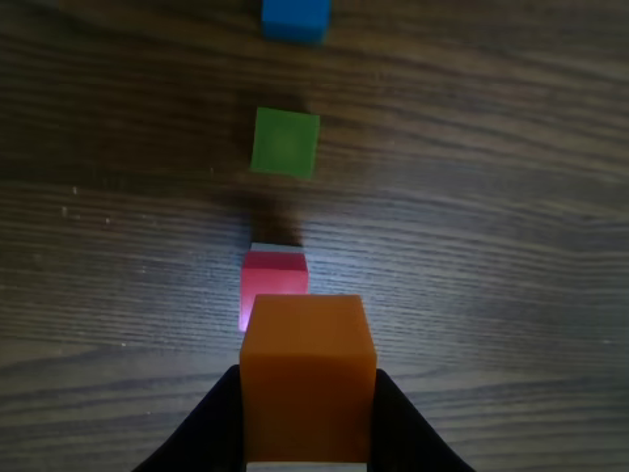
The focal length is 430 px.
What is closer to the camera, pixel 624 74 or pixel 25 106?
pixel 25 106

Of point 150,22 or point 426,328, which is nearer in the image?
point 150,22

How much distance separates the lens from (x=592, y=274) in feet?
0.750

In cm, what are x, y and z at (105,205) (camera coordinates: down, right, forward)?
(-1.5, -9.9, 19.7)

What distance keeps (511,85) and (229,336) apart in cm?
18.4

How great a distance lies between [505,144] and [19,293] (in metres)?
0.248

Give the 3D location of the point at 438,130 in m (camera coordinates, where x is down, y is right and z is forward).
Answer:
(-0.050, 0.059, 0.204)

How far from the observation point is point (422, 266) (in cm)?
21.9

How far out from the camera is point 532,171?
0.699 feet

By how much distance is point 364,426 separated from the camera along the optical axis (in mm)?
84

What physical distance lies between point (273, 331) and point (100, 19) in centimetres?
16.9

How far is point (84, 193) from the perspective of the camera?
7.67 inches

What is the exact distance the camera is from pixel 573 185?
0.711ft

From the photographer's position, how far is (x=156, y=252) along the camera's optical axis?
0.204 m

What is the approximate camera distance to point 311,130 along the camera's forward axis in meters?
0.173

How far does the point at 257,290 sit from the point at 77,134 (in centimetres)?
11.3

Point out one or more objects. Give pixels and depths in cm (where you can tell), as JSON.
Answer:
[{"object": "red cube", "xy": [273, 277], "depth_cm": 16.1}, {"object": "green cube", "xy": [283, 139], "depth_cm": 17.3}, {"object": "orange cube", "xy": [307, 371], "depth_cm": 8.1}, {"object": "blue cube", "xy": [294, 16]}]
